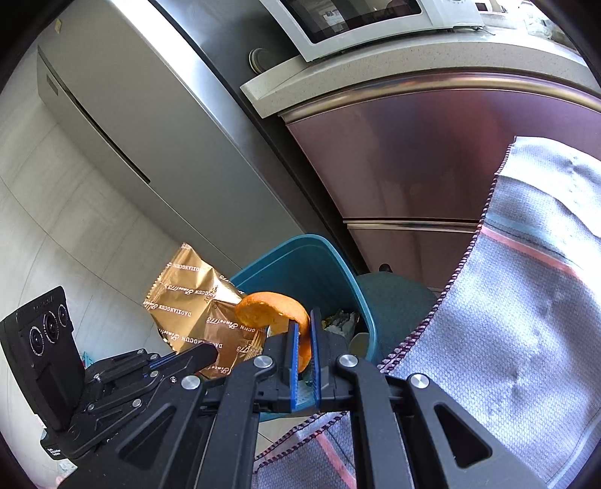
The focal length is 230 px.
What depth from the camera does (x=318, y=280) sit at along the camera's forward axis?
1.052 feet

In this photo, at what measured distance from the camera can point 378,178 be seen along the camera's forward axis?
1.433ft

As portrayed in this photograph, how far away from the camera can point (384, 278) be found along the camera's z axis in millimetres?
394

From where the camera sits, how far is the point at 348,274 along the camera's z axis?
213mm

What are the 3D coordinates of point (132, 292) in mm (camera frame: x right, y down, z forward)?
(-935, 179, 1012)

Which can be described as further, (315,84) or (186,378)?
(315,84)

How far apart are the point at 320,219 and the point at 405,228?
22.5 centimetres

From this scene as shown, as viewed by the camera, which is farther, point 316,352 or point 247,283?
point 247,283

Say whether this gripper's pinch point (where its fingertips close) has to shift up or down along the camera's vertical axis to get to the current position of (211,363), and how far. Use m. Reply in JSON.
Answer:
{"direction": "down", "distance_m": 0.040}

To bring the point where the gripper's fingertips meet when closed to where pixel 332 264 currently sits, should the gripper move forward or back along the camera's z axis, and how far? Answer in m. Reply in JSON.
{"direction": "forward", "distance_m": 0.144}

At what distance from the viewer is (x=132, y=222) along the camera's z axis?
0.98 meters

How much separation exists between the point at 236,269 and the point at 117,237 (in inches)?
27.32

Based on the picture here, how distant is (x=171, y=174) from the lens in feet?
1.82

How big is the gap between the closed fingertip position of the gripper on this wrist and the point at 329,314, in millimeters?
269

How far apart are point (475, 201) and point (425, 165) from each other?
0.13m

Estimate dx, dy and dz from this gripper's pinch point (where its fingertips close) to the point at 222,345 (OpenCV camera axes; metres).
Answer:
(-0.061, 0.027, 0.028)

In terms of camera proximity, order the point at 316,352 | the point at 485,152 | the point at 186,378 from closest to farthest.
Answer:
the point at 186,378, the point at 316,352, the point at 485,152

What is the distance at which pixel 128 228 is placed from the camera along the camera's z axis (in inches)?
38.17

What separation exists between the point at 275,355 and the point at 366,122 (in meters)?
0.39

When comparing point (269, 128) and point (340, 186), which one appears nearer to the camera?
point (269, 128)

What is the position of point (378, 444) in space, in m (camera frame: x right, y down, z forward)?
(0.019, 0.045, 0.041)

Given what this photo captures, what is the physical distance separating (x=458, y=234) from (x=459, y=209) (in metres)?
0.08

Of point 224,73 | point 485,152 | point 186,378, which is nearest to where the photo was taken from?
point 186,378

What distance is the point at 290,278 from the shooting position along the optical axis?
0.32 metres

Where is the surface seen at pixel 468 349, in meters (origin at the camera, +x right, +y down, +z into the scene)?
(0.079, 0.042, 0.082)

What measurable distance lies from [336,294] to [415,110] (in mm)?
316

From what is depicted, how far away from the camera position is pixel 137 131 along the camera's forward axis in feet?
1.39
